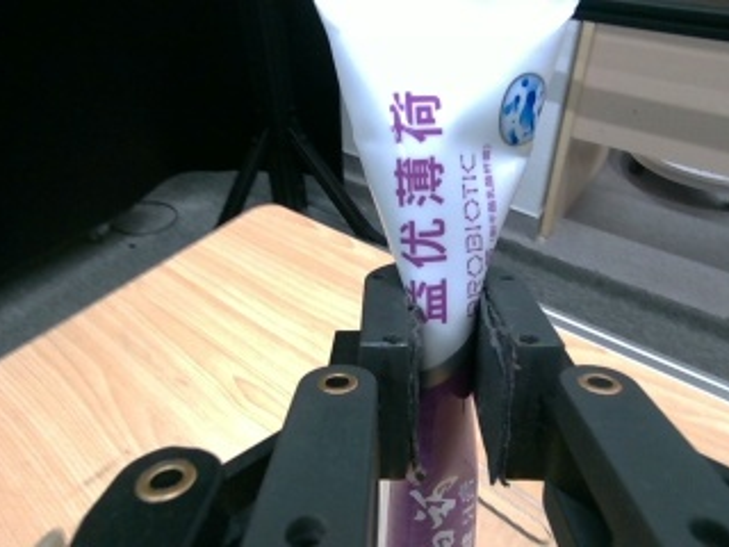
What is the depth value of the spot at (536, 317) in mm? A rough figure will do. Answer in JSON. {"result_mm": 81}
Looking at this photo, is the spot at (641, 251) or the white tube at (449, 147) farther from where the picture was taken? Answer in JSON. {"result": "spot at (641, 251)"}
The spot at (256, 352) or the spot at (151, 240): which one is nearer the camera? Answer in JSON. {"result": "spot at (256, 352)"}
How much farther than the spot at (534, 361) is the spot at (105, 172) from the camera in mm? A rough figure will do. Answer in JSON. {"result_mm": 1396}
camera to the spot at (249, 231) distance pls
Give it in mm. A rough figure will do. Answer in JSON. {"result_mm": 506}
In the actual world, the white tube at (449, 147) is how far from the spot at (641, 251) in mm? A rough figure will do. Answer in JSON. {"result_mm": 1513}
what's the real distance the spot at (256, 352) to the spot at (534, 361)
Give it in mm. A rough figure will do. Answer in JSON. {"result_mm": 331}
